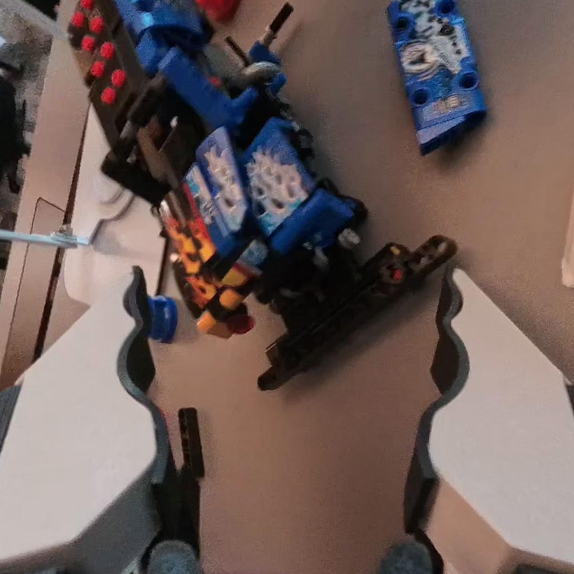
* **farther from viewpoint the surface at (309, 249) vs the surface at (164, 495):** The surface at (309, 249).
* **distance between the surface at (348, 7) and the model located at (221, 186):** 4.7 inches.
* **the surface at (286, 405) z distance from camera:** 8.1 inches.
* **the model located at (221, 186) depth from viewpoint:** 6.1 inches.
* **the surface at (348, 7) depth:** 8.3 inches.
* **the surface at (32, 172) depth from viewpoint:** 20.7 inches.
